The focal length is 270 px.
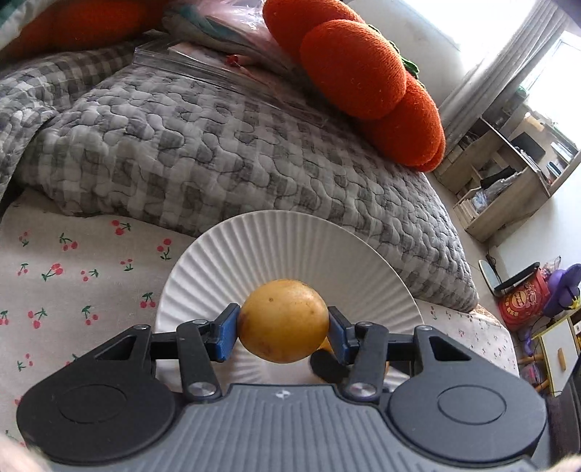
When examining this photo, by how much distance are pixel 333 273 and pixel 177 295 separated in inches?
5.16

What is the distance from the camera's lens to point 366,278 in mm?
228

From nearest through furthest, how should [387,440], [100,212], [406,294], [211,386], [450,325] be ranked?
[387,440], [211,386], [100,212], [406,294], [450,325]

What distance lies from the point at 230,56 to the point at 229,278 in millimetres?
296

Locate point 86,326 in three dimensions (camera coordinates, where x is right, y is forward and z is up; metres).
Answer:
(-0.127, 0.137, -0.051)

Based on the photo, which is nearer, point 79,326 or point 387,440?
point 387,440

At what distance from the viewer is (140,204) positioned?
0.187 m

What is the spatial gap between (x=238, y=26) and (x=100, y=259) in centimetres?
35.6

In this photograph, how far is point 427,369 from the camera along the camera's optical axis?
6.3 cm

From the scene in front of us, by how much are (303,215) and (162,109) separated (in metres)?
0.150

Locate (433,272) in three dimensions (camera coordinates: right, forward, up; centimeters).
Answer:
(17.9, 28.6, -2.9)

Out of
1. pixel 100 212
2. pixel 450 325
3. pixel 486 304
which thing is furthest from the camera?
pixel 486 304

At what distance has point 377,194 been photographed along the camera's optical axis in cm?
26.3

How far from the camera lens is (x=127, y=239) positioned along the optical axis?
0.183 meters

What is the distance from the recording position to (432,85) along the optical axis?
1.636m

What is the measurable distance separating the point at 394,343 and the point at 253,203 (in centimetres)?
15.0

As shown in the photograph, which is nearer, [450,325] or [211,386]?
[211,386]

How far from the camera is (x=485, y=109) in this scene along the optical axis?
1.495 meters

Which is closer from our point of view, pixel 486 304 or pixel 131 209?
pixel 131 209

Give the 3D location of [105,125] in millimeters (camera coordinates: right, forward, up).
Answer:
(-135, 159, 94)

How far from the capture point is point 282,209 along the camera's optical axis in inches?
8.57

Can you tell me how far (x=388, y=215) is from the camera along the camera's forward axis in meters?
0.258

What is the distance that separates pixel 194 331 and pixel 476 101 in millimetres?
2384
